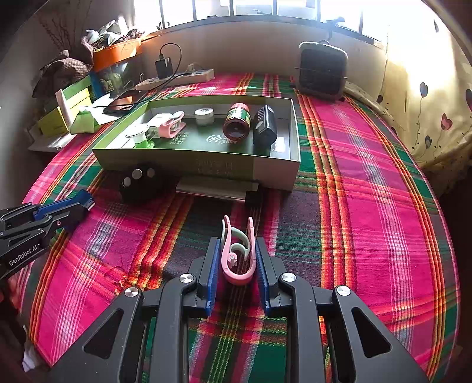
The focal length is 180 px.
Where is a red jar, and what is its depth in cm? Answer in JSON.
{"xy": [237, 120], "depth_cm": 19.2}
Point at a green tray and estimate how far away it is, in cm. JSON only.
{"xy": [274, 172], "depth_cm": 14.9}
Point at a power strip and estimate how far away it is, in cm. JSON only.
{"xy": [176, 79], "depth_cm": 43.1}
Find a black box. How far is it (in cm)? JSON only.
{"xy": [264, 125], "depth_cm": 18.5}
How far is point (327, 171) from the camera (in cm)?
17.9
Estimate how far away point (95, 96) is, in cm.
46.1
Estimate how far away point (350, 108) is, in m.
0.31
